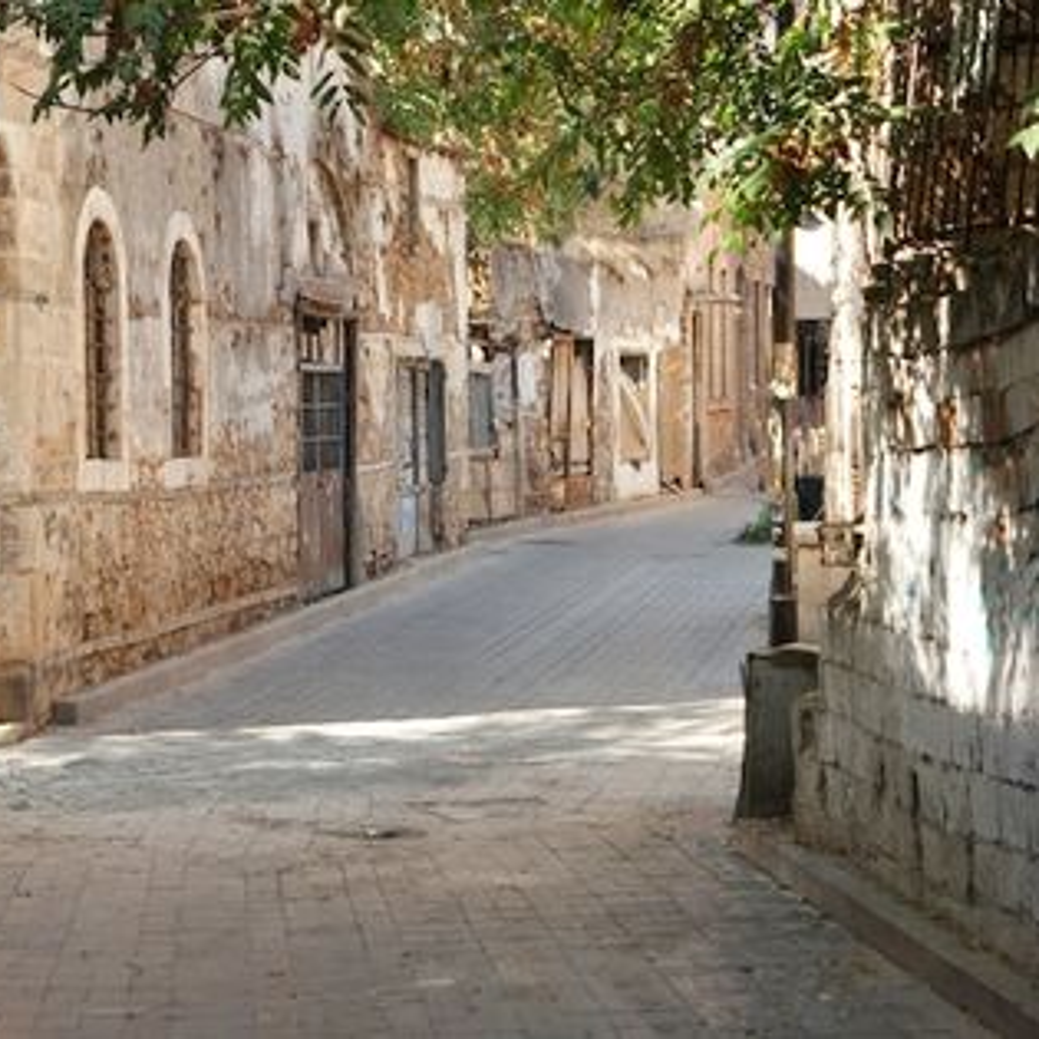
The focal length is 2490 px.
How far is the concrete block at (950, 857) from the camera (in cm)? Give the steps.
Opposite edges: (921, 824), (974, 899)
True span ~ 26.7 cm
Span in pixels = sqrt((974 - 921)**2 + (899 - 824)**2) = 92 px
Depth = focal length * true span / span in pixels = 2490 * 26.7 / 92 = 722.6 cm
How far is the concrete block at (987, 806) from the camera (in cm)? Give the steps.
Opposite edges: (988, 778), (985, 841)
True span ~ 17.4 cm
Span in pixels = sqrt((988 - 985)**2 + (841 - 778)**2) = 63 px
Depth = focal length * true span / span in pixels = 2490 * 17.4 / 63 = 687.7 cm
